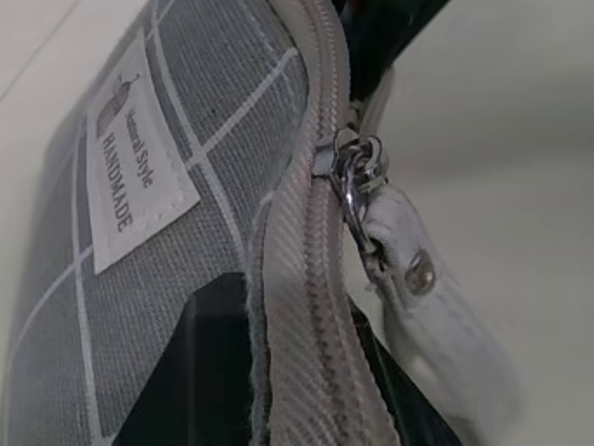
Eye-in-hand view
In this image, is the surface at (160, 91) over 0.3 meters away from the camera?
Nope.

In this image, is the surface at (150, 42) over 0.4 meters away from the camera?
Nope.

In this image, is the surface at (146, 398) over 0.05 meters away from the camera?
Yep.

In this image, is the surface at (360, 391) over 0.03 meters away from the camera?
Yep.

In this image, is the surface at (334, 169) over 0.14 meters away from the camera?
Nope.

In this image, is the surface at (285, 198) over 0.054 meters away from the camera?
Yep.

